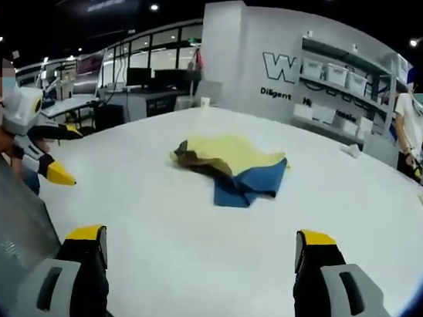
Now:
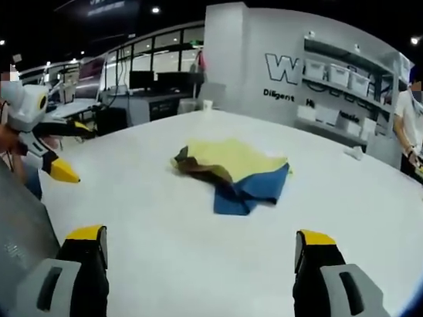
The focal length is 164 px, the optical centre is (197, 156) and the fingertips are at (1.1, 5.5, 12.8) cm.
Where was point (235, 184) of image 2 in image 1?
[235, 178]
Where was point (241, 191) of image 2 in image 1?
[240, 184]
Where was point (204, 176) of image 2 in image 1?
[203, 169]
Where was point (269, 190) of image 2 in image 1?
[267, 184]
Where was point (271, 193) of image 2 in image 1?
[270, 187]
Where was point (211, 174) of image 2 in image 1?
[210, 168]
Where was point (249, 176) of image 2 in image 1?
[248, 169]
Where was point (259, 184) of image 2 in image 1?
[258, 178]
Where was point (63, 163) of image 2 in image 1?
[59, 166]
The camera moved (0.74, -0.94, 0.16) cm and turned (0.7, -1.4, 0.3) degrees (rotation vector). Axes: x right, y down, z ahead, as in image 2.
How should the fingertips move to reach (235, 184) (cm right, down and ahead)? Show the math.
Same point in image 1: (235, 178)
Lens distortion: small
With the camera's turn undone = (235, 178) rotated by (-0.7, 1.4, -0.3) degrees = (239, 180)
Disparity in x = 239 - 235 = 4 px, too small to triangulate
Depth by eye: about 31.8 cm
Right of the camera: about 7.7 cm
Down from the camera: about 5.8 cm
From the fingertips = (right, down, depth) - fingertips = (7.7, 5.8, 31.8) - (1.1, 5.5, 12.8) = (6.6, 0.3, 19.0) cm
Would the fingertips close on that exact spot? no
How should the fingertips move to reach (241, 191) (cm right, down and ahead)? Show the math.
Same point in image 1: (240, 184)
Lens distortion: small
With the camera's turn undone = (240, 184) rotated by (-0.7, 1.4, -0.3) degrees = (245, 186)
Disparity in y = 186 - 191 = -5 px, too small to triangulate
Depth by eye: about 30.5 cm
Right of the camera: about 8.5 cm
Down from the camera: about 6.9 cm
From the fingertips = (right, down, depth) - fingertips = (8.5, 6.9, 30.5) - (1.1, 5.5, 12.8) = (7.4, 1.4, 17.7) cm
Would the fingertips close on that exact spot? no
